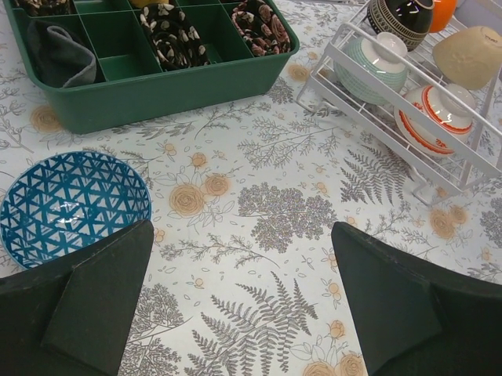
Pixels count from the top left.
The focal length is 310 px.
Question: what is distance of the dish rack at (474, 162) to the camera
(in meters)
Answer: 0.363 metres.

Question: I need to line up with the dish rack at (474, 162). How far sideways (meters)?
Answer: About 0.275 metres to the right.

Question: Tell me the sideways offset of the blue bowl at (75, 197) relative to the end effector. (in meters)
Answer: Roughly 0.167 metres to the left.

Question: Measured only along the gripper's pointing direction, how far away from the fingertips is the blue bowl (meters)?
Answer: 0.106 metres along the approach axis.

